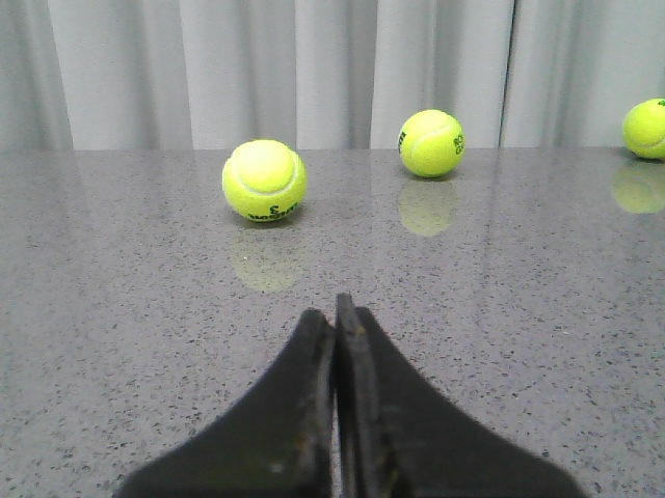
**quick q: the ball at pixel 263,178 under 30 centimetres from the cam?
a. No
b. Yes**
a. No

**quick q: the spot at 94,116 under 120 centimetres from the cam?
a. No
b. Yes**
b. Yes

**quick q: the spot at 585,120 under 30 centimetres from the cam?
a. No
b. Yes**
a. No

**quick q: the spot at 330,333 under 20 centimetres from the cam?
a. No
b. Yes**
b. Yes

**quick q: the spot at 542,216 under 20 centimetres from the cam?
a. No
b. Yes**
a. No

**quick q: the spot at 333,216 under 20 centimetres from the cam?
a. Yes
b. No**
b. No

